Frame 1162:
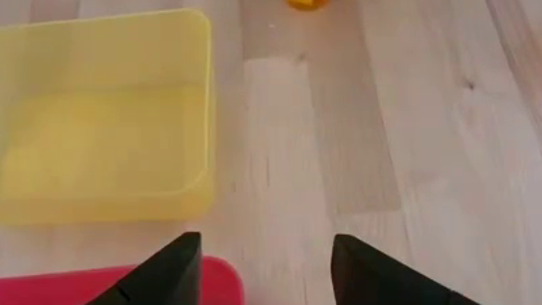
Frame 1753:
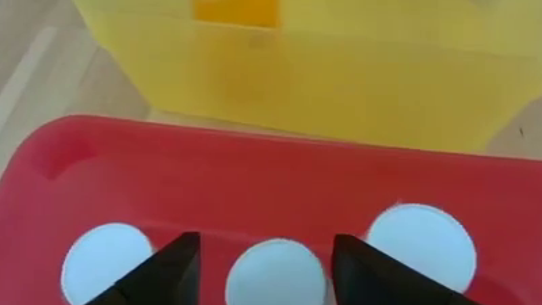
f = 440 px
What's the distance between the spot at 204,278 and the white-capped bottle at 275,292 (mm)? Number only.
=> 74
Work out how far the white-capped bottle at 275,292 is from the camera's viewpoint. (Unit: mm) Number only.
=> 106
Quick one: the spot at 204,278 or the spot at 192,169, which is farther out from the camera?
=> spot at 204,278
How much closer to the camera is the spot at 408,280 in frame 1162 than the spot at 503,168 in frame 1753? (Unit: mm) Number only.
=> 43
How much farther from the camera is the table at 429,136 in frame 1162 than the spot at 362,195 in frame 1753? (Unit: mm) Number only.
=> 171
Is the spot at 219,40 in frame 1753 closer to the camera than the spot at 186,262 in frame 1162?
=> no
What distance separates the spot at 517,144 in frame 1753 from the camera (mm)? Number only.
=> 204
